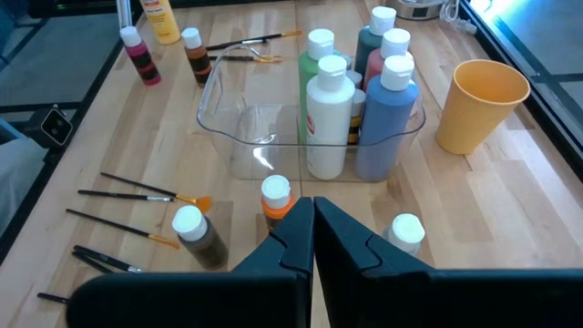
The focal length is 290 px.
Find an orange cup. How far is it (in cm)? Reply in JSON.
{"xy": [490, 87], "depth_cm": 37.4}
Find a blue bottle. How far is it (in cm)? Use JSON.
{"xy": [392, 90], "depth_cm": 28.0}
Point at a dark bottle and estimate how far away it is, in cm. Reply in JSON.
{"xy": [199, 237], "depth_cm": 26.7}
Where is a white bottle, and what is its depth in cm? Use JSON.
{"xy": [404, 233], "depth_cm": 24.4}
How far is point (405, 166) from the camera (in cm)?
40.4
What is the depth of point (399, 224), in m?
0.249
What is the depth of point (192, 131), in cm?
46.5
